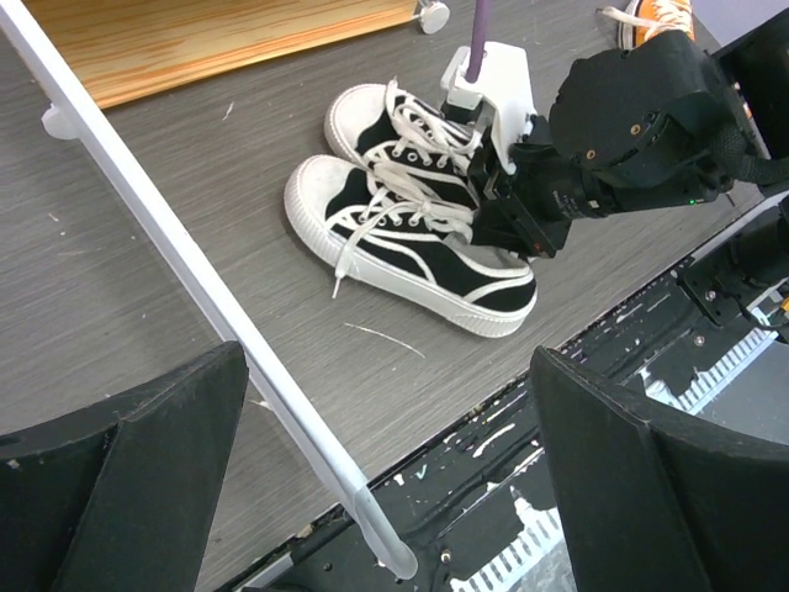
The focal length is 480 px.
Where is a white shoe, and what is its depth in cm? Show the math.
Position in the image: (371, 225)
Edges: (286, 210), (533, 277)
Size in pixels = √((533 - 286)² + (277 - 210)²) = 256 px
Real size ≈ 22.8 cm
Distance from the camera = focal length · real size / size in pixels = 480 · 22.8 / 256 = 42.8 cm
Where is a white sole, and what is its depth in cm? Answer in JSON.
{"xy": [486, 323], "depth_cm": 43.1}
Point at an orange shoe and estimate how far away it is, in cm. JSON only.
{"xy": [645, 19], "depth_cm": 61.4}
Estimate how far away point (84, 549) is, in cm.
7.2
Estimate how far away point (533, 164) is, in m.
0.32
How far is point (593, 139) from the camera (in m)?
0.23
